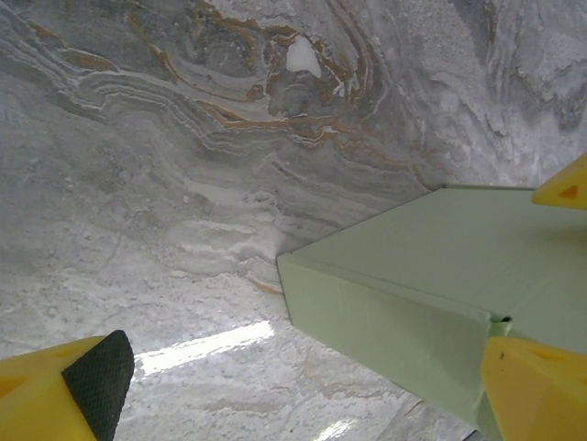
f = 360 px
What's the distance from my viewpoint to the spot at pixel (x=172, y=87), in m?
0.138 metres.
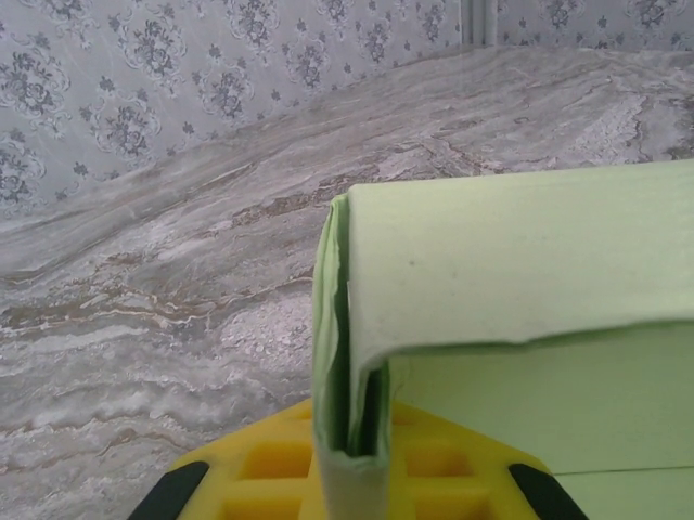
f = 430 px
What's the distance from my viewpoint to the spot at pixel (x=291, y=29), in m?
0.502 metres.
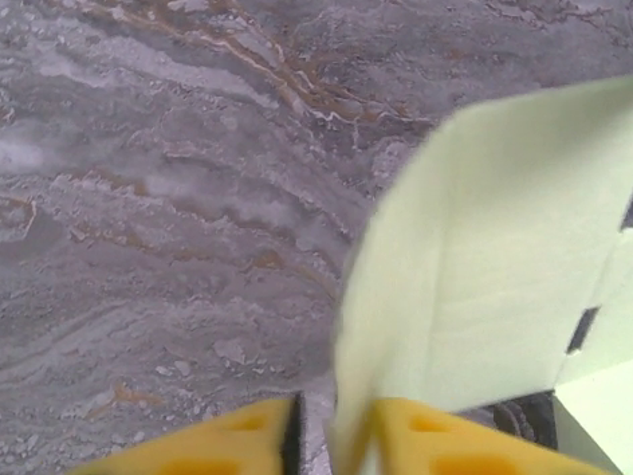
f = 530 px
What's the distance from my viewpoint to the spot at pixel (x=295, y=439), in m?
0.084 metres.
